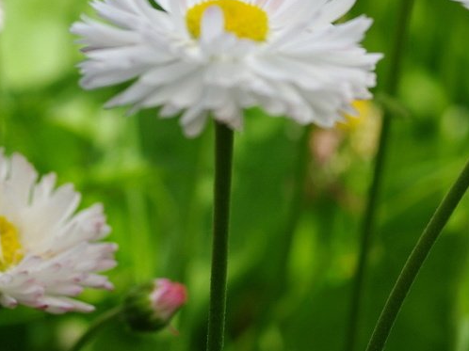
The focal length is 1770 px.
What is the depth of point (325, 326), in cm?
35.9
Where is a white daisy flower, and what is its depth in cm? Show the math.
Location: (227, 42)
Edge pixels: (72, 28), (380, 56)
Apparent size = √((380 − 72)² + (56 − 28)²) = 309 px
Real size ≈ 3.6 cm
Distance = focal length × real size / apparent size = 1770 × 3.6 / 309 = 20.6 cm
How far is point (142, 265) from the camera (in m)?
0.385
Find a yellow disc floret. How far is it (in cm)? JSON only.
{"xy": [233, 19], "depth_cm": 21.3}
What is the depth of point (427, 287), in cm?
35.9
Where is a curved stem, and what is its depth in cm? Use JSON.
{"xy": [396, 72], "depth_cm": 30.6}
